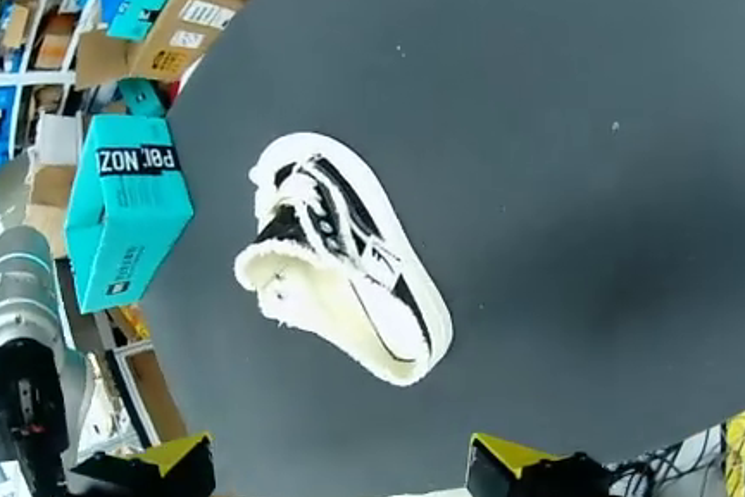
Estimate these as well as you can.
[request] If a tool must reach the teal shoebox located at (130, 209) from the side not facing the shoe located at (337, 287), is that right or left, from the camera's view? Format: JSON
[reply] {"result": "left"}
[request] In a left-right flipped copy of this picture, which side would the teal shoebox be on relative to the shoe, right or left? Format: JSON
[reply] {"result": "right"}
[request] If you crop this photo a little at a time from the bottom edge, which of the shoe or the teal shoebox gets cut off first? Format: JSON
[reply] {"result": "the shoe"}
[request] A caption banner slides in from one edge of the photo. From which edge, top or bottom, must it come to cover the teal shoebox before the shoe? Format: JSON
[reply] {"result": "top"}
